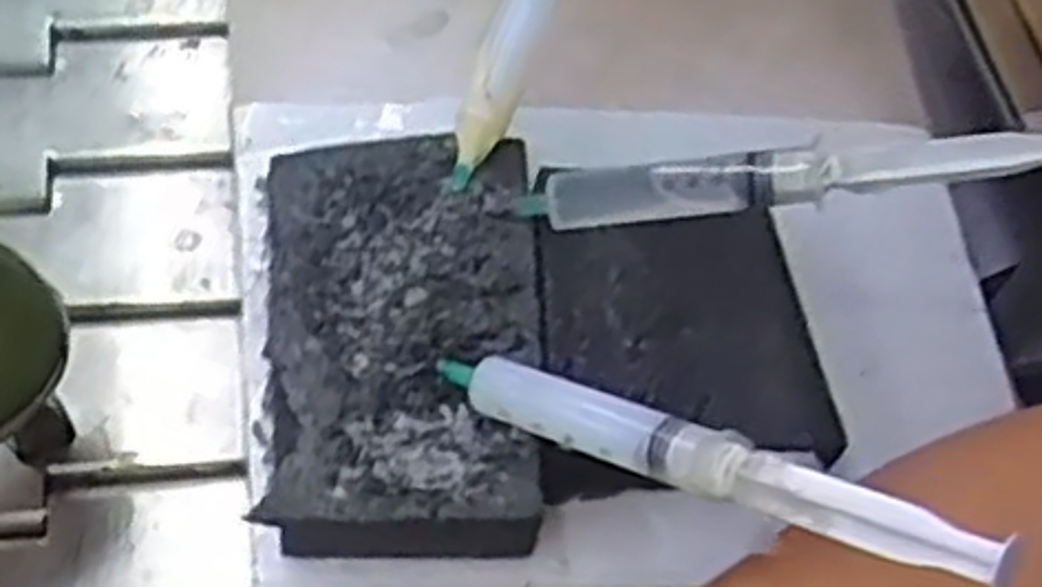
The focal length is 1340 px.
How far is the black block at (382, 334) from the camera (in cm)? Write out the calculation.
Endpoints: (395, 139), (395, 558)
True span ≈ 12.7 cm
Span in pixels = 558 - 139 = 419 px
Distance from the camera = focal length · true span / span in pixels = 1340 · 12.7 / 419 = 40.6 cm
